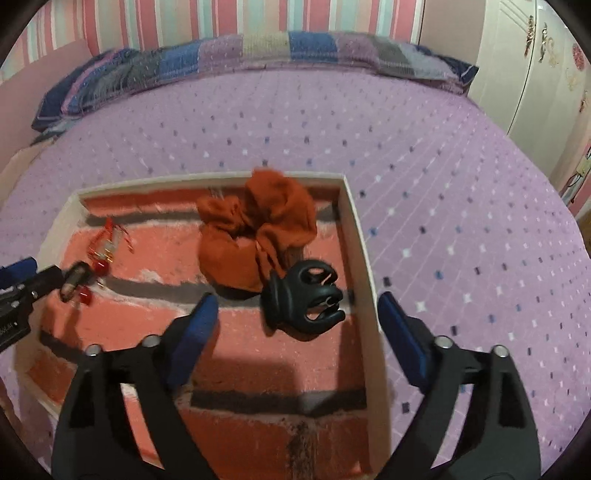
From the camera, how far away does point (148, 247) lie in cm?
18.4

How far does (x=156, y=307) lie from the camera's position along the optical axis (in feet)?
0.495

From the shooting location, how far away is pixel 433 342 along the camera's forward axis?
0.067 meters

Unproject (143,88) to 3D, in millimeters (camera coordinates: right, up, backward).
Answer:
(-578, 563, -591)

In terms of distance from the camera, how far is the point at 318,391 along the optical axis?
12.3cm

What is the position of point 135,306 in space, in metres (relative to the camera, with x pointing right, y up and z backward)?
(-0.132, -0.059, -0.149)

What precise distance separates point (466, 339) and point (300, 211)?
0.568 feet

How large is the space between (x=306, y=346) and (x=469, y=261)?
0.179m

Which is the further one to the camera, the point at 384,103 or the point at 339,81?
the point at 339,81

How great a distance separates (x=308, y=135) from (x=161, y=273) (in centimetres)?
26.0

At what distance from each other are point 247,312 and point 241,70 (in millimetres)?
786

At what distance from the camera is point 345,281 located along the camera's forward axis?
17.4 centimetres

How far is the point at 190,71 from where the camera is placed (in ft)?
1.947

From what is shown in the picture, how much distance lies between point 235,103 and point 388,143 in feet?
1.001

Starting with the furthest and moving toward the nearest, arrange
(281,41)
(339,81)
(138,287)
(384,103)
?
(281,41)
(339,81)
(384,103)
(138,287)

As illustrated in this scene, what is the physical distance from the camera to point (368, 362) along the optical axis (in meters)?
0.124

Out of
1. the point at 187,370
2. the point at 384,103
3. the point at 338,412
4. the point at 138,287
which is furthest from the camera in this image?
the point at 384,103

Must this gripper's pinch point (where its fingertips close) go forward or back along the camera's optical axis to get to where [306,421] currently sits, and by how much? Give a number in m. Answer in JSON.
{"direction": "back", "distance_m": 0.020}

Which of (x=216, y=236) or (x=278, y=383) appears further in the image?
(x=216, y=236)

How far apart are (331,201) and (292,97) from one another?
0.325 meters

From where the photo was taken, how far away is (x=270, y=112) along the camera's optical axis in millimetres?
360

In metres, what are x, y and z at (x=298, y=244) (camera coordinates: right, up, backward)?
(0.002, -0.006, -0.151)

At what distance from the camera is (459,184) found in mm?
254

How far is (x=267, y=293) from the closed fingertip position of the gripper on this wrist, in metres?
0.025

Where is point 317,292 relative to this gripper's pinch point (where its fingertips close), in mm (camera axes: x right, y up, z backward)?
(12, 2, -4)

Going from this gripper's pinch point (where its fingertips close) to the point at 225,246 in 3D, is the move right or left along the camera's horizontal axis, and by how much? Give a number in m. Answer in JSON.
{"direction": "left", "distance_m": 0.049}

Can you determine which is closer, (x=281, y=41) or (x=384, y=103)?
(x=384, y=103)
